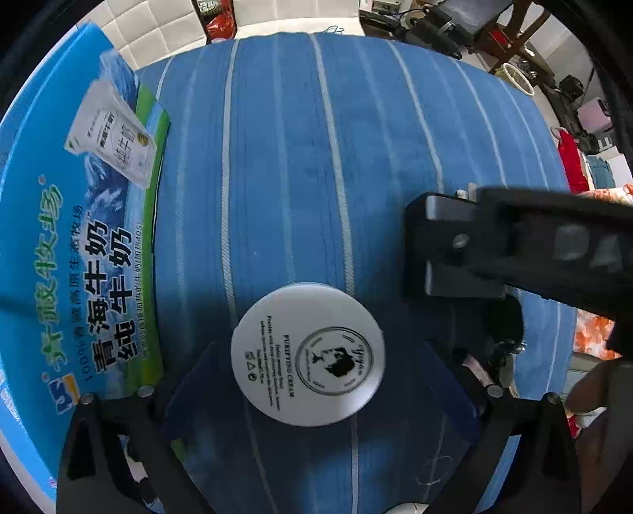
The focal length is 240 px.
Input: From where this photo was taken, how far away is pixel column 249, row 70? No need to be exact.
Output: 5 inches
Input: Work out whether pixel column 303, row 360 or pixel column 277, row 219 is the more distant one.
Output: Pixel column 277, row 219
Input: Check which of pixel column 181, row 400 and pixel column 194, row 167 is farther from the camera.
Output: Pixel column 194, row 167
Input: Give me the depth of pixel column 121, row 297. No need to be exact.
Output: 4 inches
